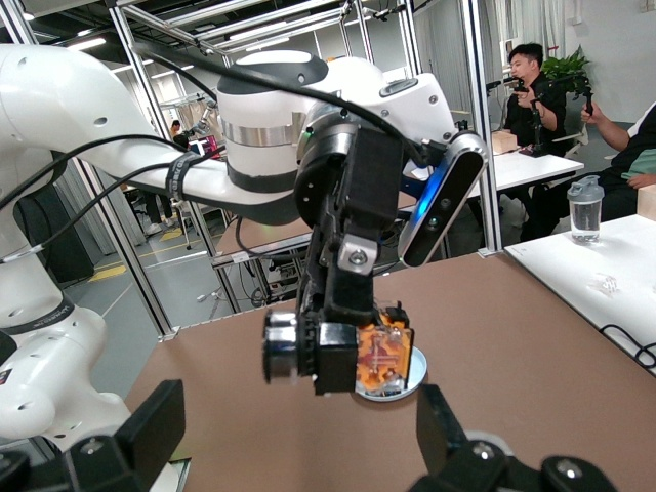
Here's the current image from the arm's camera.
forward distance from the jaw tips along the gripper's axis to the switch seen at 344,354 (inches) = 3.8
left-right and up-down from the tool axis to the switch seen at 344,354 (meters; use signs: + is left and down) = [-0.021, 0.022]
